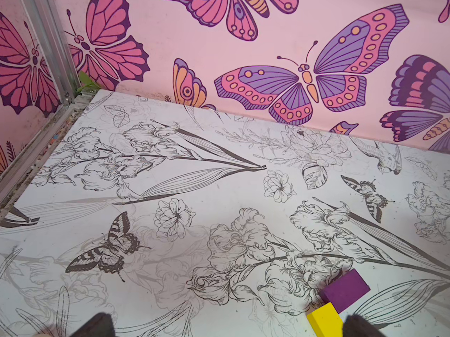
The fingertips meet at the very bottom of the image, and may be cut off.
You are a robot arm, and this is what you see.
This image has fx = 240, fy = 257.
The along-axis distance from the fingertips to the yellow rectangular block seen at (326, 321) works out to 4.5 in.
Horizontally, the purple block seen at (349, 287) is offset from the gripper to the right.
Only counting the approach direction, the purple block seen at (349, 287) is forward of the fingertip plane by 5.9 in.
With respect to the gripper tips, the lateral displacement of the yellow rectangular block seen at (326, 321) is 4.3 in to the right.
